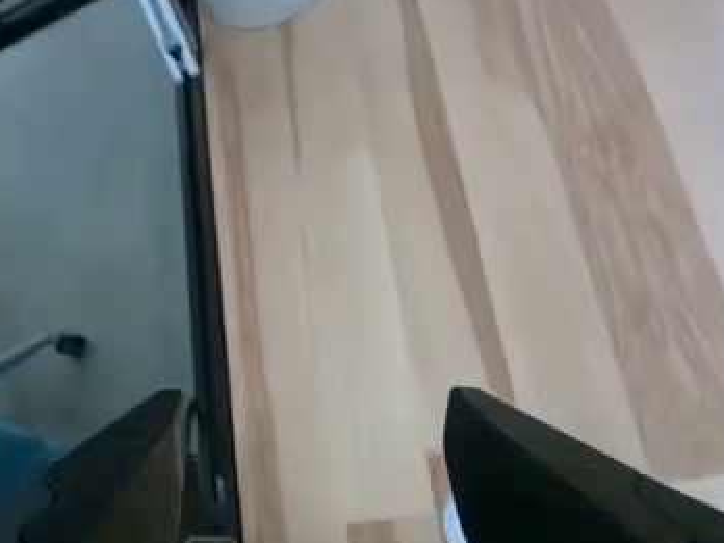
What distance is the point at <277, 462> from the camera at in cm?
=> 33.6 cm
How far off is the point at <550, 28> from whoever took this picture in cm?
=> 37.6 cm
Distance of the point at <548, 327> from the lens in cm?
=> 32.1 cm
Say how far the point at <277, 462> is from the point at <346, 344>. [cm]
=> 7.0 cm
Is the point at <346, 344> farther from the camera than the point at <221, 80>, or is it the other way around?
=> the point at <221, 80>
